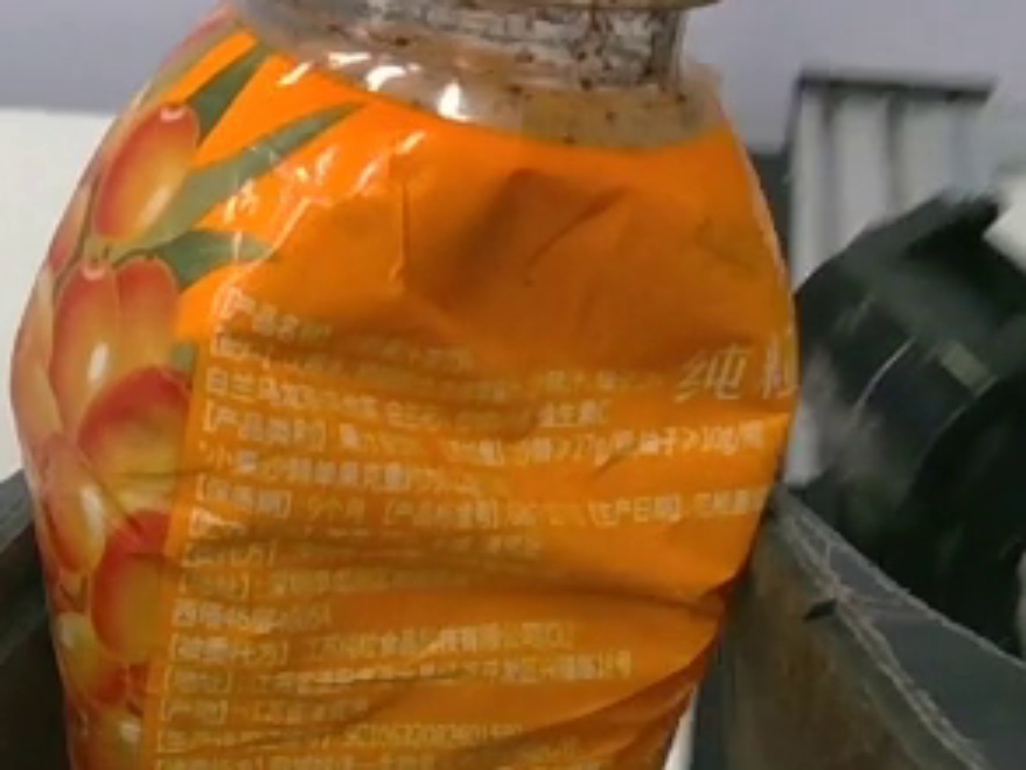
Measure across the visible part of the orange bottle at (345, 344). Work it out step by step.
Physical span ~ 5.7 cm
Edge pixels: (54, 247), (768, 485)
Span in the image = sqrt((768 - 54)**2 + (485 - 247)**2) = 753 px
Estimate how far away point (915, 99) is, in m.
0.73
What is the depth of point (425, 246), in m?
0.10
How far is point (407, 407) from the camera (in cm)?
10.5
